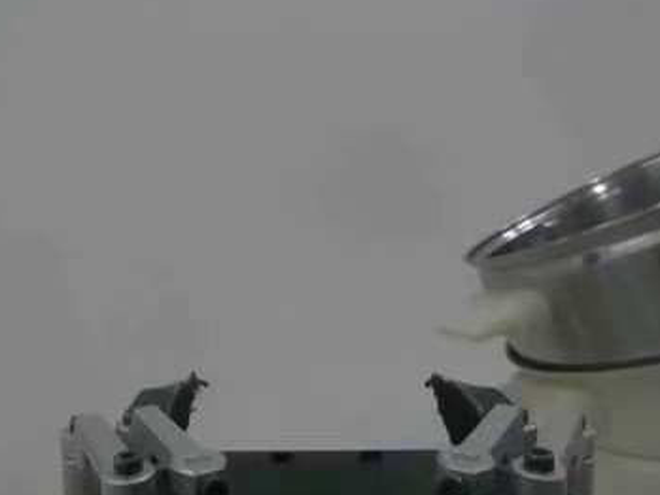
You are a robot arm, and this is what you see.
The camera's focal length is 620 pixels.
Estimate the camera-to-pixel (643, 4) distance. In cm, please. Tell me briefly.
The depth is 70.5 cm.
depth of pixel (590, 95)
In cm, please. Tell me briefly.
71.6 cm, roughly.
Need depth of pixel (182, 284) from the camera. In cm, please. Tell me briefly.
Close to 65.7 cm.
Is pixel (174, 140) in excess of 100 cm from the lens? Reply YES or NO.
NO
